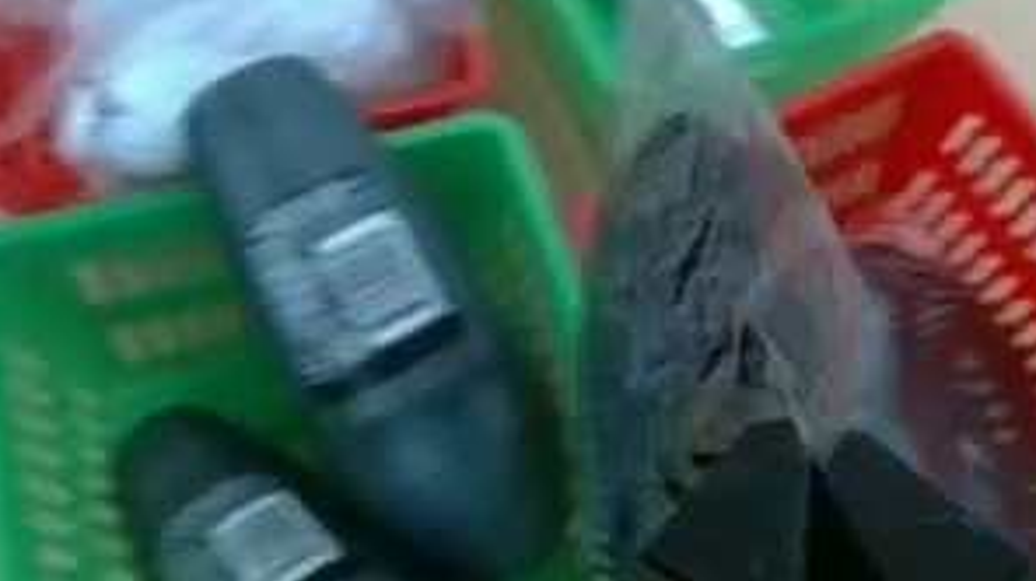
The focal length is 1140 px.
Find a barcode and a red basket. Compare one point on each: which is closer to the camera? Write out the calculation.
Barcode: pixel (379, 281), depth ≈ 21.4 cm
Red basket: pixel (922, 141), depth ≈ 29.4 cm
Compare the depths: 21.4 < 29.4
Closer: barcode
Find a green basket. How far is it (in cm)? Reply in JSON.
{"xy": [106, 334], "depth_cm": 24.4}
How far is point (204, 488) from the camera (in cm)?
23.1
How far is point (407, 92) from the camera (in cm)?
24.7
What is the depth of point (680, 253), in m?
0.126
